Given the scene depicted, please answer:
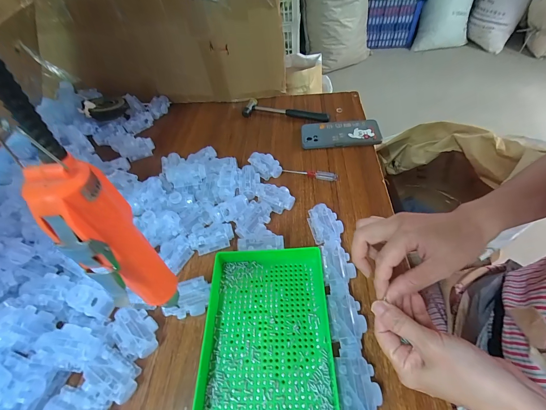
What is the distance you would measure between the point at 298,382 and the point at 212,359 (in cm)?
10.2

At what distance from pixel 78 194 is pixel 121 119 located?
57.7cm

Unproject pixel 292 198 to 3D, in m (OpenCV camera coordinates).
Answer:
(0.032, -0.012, 0.443)

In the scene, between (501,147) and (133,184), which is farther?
(501,147)

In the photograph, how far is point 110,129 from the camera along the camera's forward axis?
1.967 feet

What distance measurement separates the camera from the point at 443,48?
2.184m

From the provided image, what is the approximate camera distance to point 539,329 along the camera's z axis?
23.4cm

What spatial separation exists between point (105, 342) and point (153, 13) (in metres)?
0.562

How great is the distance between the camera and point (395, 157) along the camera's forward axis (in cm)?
74.3

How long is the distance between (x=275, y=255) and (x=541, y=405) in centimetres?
27.1

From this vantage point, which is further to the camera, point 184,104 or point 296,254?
point 184,104

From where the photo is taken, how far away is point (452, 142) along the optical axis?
607mm

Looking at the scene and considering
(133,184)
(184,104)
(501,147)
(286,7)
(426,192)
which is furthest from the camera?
(286,7)

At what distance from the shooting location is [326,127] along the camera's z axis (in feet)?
1.861

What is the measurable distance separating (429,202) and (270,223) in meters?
0.946

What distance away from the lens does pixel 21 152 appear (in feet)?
1.722

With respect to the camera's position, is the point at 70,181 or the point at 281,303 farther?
the point at 281,303

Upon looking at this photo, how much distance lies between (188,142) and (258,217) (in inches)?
13.60

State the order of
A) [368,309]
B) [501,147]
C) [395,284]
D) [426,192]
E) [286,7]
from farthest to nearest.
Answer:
[286,7] → [426,192] → [501,147] → [368,309] → [395,284]

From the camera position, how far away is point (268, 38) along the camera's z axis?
0.576 m

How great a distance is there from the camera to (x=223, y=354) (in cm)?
31.3

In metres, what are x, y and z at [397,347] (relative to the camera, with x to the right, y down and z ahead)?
(0.120, 0.138, 0.253)

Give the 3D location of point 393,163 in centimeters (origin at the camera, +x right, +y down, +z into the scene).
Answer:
(35.1, -11.9, 76.5)
